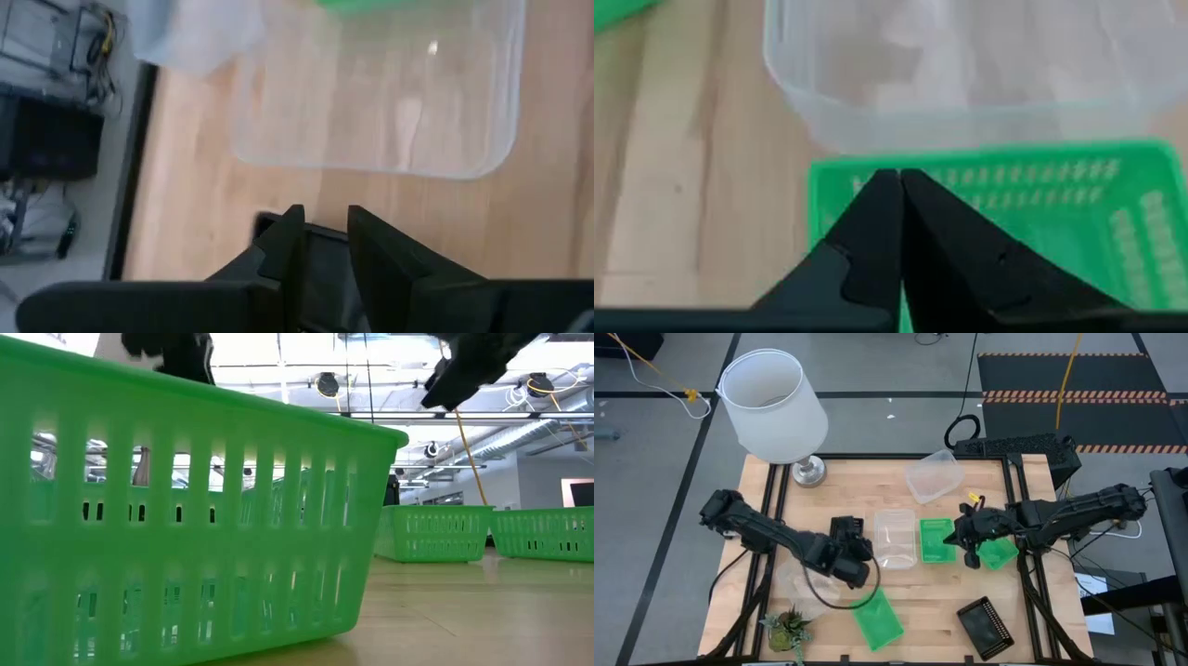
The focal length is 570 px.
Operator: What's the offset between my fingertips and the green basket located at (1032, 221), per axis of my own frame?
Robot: 7.8 cm to the right, 9.0 cm down, 12.8 cm forward.
